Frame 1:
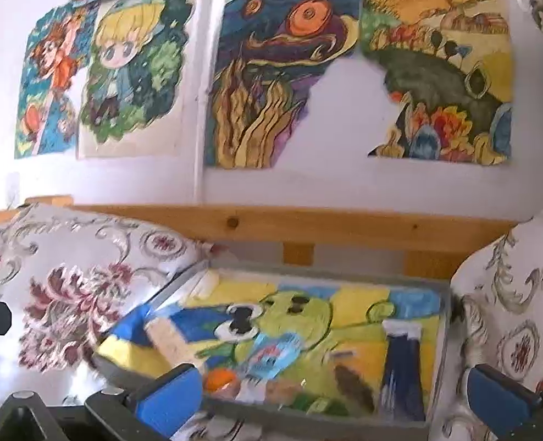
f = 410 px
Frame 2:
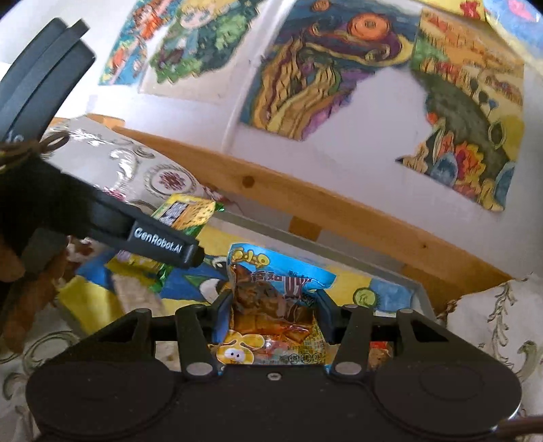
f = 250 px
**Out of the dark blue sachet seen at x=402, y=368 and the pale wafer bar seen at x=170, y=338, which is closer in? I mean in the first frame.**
dark blue sachet

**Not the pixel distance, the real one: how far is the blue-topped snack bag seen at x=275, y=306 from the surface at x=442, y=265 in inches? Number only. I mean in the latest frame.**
12.7

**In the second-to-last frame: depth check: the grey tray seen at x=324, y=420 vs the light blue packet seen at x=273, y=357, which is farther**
light blue packet

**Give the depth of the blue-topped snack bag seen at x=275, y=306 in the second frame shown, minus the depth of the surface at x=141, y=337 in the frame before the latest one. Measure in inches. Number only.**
-13.3

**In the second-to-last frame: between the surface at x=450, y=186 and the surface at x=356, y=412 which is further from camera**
surface at x=450, y=186

